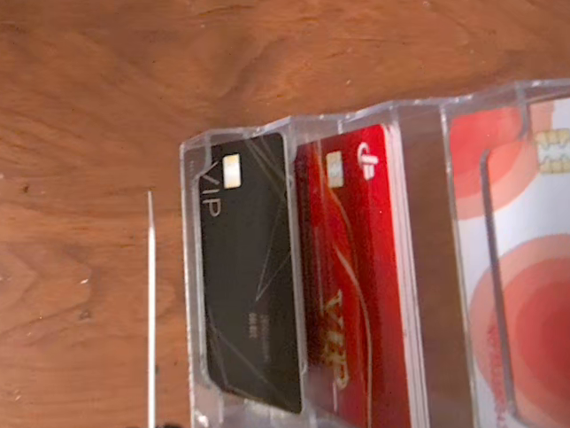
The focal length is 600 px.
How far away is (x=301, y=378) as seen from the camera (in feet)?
0.674

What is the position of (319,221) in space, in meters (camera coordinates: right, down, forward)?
(0.009, 0.001, 0.218)

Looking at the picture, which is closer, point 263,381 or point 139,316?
point 263,381

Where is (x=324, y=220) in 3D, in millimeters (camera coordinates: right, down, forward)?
(11, 1, 216)

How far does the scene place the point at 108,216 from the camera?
0.776 feet

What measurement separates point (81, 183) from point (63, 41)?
0.057 meters

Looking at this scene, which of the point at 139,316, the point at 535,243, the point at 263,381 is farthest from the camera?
the point at 139,316

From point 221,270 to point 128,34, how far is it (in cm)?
10.0

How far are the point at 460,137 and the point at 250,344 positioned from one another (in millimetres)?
95

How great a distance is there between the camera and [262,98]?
257 millimetres

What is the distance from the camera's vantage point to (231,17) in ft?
0.833

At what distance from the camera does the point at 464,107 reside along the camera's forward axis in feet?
0.653

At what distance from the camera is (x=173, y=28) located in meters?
0.246

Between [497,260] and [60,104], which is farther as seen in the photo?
[60,104]

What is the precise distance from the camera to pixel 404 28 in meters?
0.278

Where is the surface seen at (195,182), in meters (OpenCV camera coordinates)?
(-0.037, -0.012, 0.238)

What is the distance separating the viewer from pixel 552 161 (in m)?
0.187

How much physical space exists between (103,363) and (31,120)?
95 mm

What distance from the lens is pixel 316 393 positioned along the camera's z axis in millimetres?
227

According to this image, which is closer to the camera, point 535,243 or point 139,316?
point 535,243

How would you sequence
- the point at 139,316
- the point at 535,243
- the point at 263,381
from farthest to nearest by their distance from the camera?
the point at 139,316 > the point at 263,381 > the point at 535,243

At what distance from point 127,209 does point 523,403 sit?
14.4 centimetres

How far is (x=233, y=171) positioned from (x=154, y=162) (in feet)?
0.129
